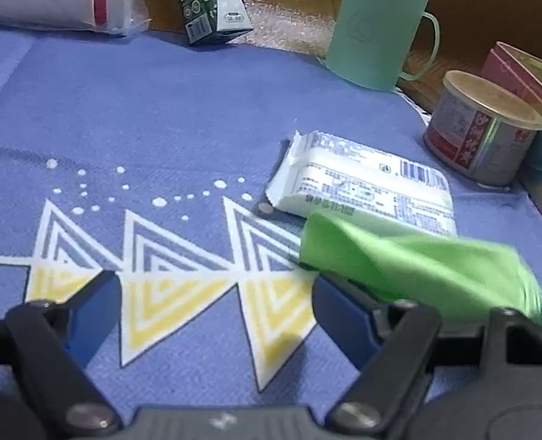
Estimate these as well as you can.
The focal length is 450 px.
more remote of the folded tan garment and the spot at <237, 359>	not in the image
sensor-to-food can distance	287 mm
